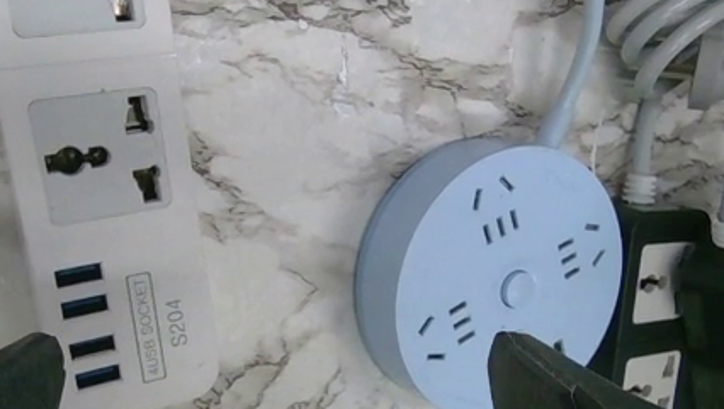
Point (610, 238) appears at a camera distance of 0.30 m.
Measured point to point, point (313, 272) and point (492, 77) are 0.10 m apart.
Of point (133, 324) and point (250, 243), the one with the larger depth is point (250, 243).
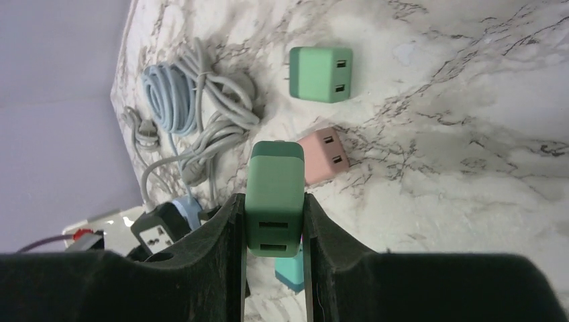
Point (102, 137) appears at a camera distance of 0.90 m.
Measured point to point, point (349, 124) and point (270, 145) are 0.12 m apart.
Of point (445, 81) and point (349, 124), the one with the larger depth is point (349, 124).
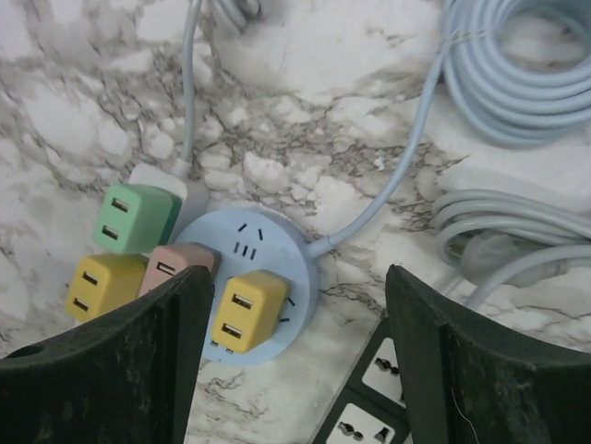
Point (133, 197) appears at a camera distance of 0.24 m.
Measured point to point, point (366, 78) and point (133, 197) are 0.17 m apart.
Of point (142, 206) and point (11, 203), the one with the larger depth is point (11, 203).
